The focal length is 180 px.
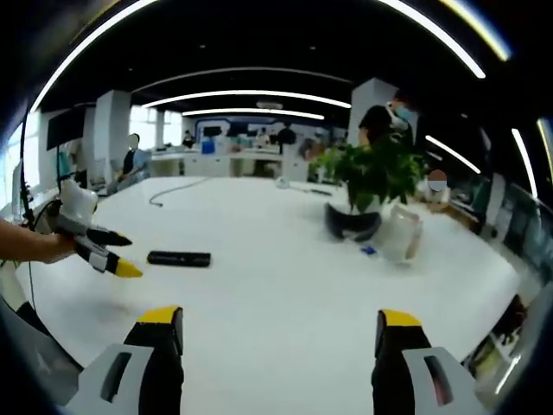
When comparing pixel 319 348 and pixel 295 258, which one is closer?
pixel 319 348

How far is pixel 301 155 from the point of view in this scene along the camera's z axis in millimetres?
3097

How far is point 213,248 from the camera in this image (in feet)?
1.334

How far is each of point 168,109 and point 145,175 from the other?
12.663ft

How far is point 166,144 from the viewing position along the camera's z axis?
471.9cm

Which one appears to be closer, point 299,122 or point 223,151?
point 223,151

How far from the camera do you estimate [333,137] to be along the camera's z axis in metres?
4.847

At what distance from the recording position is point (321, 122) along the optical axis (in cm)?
472.0

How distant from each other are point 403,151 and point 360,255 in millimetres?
339

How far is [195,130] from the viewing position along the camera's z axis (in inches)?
196.54

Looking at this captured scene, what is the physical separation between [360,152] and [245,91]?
15.855ft

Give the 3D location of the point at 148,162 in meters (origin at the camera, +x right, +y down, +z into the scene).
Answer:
(-2.051, -0.952, 2.242)

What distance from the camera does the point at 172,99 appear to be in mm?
3742

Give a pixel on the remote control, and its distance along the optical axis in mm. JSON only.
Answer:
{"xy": [179, 258], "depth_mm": 337}

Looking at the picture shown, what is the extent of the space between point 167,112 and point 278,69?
3.944m

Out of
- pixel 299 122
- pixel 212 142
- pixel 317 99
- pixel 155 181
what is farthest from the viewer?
pixel 299 122

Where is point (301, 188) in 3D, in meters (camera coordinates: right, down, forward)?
(0.133, -0.196, 1.002)

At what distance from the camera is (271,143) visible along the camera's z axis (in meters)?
4.758
